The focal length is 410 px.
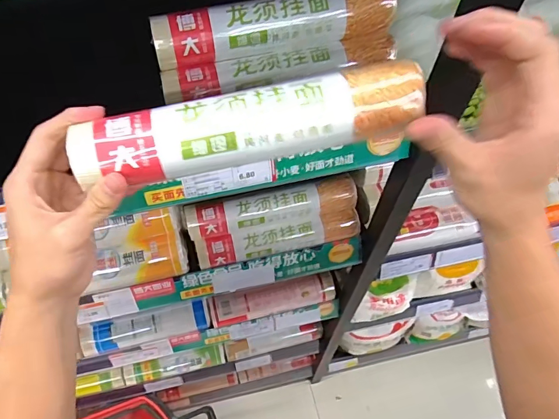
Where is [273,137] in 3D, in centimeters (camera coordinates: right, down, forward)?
(-0.4, -4.9, 27.9)

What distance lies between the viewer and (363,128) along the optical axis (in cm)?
28.9

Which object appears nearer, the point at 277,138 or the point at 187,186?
the point at 277,138

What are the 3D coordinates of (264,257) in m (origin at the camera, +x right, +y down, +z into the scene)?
(-0.022, 0.070, 0.604)

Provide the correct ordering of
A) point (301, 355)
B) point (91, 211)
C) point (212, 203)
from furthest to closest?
point (301, 355), point (212, 203), point (91, 211)

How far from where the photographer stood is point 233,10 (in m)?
0.386

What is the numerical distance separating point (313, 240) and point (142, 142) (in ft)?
1.263

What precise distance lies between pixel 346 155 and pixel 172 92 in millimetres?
187

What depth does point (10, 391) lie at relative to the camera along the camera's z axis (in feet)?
0.897

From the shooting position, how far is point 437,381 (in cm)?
81.1

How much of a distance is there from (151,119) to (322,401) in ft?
4.221

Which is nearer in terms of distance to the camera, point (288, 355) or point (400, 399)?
point (400, 399)

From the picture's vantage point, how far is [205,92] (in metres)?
0.399

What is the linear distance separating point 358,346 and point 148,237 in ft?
2.754

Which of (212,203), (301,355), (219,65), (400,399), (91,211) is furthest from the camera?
(301,355)

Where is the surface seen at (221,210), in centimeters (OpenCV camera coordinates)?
(-8.0, 0.2, 56.0)

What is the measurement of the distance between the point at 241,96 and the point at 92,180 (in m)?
0.116

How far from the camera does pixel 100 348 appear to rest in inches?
28.67

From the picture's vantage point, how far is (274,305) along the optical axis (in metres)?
0.789

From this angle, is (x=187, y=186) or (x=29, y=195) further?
(x=187, y=186)

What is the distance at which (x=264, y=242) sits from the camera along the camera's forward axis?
1.942 ft

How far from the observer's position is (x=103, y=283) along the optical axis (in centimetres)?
53.9

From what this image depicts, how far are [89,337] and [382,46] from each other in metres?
0.663
